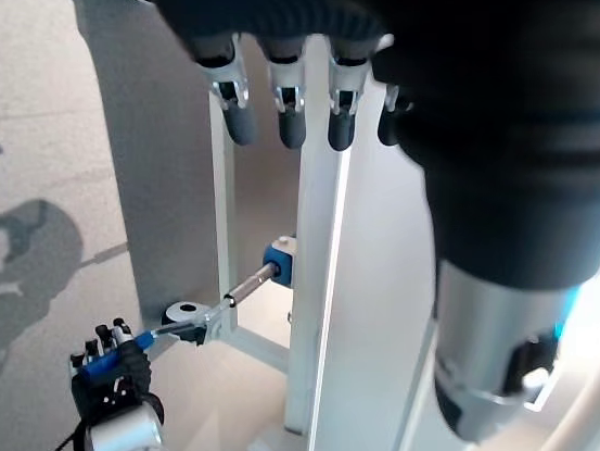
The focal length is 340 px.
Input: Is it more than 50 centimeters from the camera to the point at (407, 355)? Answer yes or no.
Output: No
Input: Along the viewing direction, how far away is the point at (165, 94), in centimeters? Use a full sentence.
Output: The point at (165, 94) lies at roughly 65.1 centimeters from the camera.
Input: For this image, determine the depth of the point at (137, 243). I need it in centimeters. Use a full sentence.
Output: The camera sees the point at (137, 243) at a depth of 67.4 centimeters.
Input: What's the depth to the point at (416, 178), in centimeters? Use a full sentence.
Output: Along the camera's viewing axis, the point at (416, 178) is 27.6 centimeters out.
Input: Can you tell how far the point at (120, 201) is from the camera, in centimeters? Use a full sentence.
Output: Measured from the camera, the point at (120, 201) is 62.7 centimeters away.
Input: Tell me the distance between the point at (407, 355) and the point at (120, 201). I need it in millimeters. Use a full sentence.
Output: Measured point to point, the point at (407, 355) and the point at (120, 201) are 543 millimeters apart.
